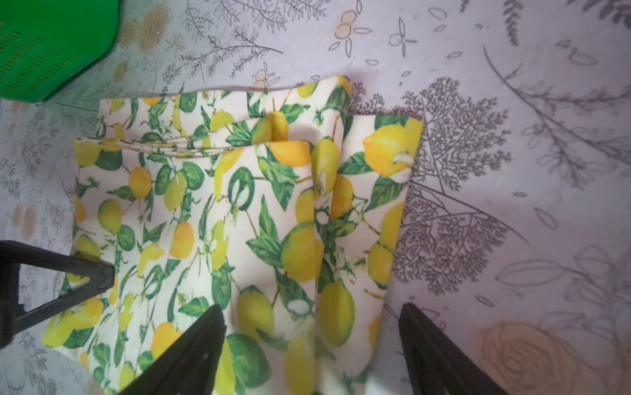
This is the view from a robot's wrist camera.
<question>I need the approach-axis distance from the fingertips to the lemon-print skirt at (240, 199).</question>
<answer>0.032 m</answer>
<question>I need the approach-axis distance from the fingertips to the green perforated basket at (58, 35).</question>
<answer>0.180 m</answer>
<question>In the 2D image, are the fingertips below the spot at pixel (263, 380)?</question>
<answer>No</answer>
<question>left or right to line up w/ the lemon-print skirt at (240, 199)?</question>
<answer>Left</answer>
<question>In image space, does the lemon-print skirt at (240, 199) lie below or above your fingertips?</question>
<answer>Above</answer>
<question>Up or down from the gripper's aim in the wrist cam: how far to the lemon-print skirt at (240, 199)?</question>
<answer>0.037 m up</answer>
